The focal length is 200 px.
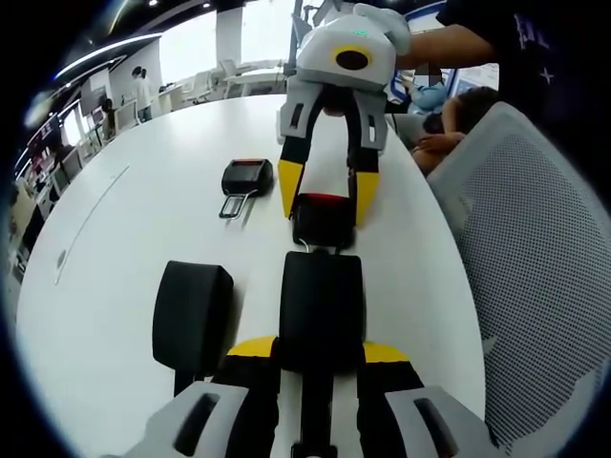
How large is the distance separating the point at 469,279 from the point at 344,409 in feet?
0.622

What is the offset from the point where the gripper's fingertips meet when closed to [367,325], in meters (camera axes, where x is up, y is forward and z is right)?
(-0.002, 0.021, 0.034)

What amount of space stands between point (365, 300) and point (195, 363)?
0.128m

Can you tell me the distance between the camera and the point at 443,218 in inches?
8.24

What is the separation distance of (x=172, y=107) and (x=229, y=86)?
5.279ft

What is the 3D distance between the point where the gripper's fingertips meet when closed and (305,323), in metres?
0.023

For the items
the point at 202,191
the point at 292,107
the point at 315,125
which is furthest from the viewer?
the point at 315,125

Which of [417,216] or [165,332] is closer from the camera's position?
[165,332]

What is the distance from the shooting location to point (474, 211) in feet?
0.611

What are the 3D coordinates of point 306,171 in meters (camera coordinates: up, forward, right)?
(0.090, 0.241, -0.011)

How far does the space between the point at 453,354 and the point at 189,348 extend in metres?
0.195

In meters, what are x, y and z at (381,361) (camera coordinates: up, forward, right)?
(-0.056, 0.081, 0.031)

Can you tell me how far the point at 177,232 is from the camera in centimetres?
17.6

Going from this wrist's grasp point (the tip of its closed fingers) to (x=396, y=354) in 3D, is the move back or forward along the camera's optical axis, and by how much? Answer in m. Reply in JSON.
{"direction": "back", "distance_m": 0.031}

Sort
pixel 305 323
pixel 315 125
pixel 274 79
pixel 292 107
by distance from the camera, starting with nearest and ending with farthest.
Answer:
pixel 305 323 < pixel 292 107 < pixel 315 125 < pixel 274 79

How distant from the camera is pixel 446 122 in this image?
2.119ft

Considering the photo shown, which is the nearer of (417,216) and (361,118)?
(361,118)

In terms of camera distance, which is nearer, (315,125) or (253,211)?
(253,211)

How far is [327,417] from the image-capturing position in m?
0.091

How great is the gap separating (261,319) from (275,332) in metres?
0.015

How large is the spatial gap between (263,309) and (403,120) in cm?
112.0

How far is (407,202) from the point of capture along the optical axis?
218 millimetres

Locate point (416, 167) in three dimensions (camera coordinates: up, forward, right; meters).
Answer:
(0.119, 0.272, 0.158)

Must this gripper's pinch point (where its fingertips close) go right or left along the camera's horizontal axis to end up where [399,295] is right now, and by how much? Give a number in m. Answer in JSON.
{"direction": "right", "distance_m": 0.065}

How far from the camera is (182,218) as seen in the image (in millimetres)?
187

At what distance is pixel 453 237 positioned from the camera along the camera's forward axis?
21.4 cm

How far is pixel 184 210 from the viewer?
0.194 meters
